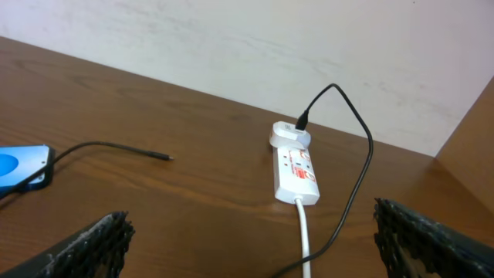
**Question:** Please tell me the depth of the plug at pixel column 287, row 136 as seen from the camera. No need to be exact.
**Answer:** 0.43 m.

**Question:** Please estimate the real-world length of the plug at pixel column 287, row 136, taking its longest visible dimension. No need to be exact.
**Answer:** 0.07 m.

